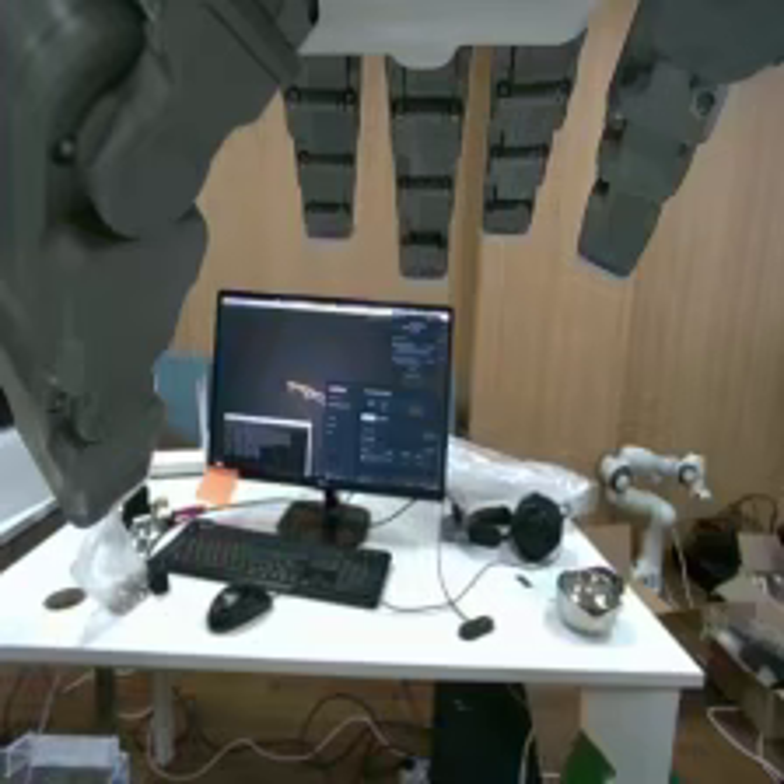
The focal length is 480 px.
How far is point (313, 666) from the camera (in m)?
0.73
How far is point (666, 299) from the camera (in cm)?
281.7
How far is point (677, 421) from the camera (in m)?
2.88
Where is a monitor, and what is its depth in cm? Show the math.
Pixel: (334, 393)
Edges: (210, 409), (447, 427)
Span in the image = √((447 − 210)² + (427 − 409)²) = 238 px
Physical span ≈ 54.8 cm
Distance from the camera = focal length × physical span / span in the image = 480 × 54.8 / 238 = 110.5 cm
